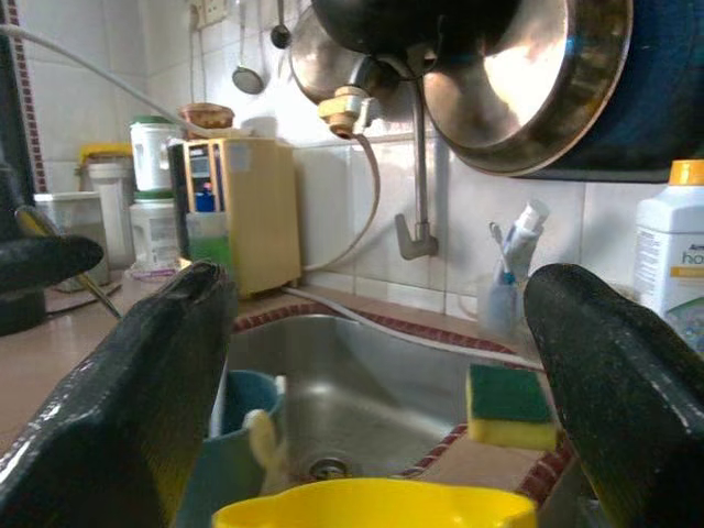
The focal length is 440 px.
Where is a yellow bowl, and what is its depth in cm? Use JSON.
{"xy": [374, 506], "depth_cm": 23.7}
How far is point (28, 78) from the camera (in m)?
1.026
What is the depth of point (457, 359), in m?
0.585
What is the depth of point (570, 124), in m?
0.477
